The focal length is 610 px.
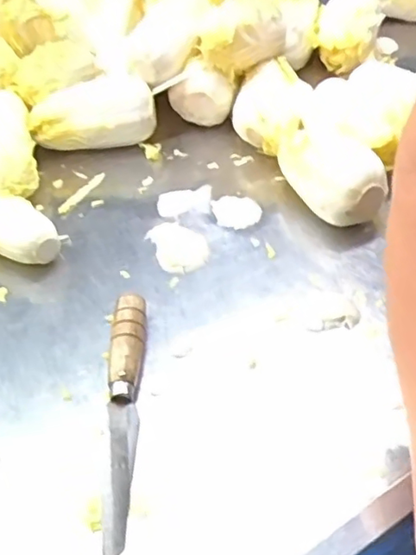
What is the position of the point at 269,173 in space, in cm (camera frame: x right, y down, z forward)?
(6.7, -11.2, 65.7)

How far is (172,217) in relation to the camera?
2.003 ft

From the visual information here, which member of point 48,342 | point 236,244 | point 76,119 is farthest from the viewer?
point 76,119

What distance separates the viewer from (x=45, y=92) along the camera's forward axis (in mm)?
672

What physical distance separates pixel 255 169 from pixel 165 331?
0.760 feet

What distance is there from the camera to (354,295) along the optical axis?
53.2 centimetres

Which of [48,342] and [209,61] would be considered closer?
[48,342]

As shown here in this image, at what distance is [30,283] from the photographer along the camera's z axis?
560mm

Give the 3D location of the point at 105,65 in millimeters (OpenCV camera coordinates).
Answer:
(-117, -243, 698)

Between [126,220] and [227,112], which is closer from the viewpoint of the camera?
[126,220]

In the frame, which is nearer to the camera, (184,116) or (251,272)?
(251,272)

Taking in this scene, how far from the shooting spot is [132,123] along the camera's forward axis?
26.01 inches

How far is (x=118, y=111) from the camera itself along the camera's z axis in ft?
2.143

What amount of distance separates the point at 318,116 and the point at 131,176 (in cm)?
20.9

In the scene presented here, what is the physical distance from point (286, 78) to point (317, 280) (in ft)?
0.831

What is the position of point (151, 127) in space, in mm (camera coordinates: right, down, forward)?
(-63, -167, 679)

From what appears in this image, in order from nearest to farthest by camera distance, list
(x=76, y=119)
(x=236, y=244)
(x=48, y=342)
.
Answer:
(x=48, y=342), (x=236, y=244), (x=76, y=119)

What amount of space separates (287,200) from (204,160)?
4.36 inches

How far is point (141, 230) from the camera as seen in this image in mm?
599

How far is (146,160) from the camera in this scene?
67.4cm

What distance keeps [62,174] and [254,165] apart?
0.696ft

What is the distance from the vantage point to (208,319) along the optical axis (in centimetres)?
53.2

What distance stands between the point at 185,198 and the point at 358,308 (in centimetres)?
21.5
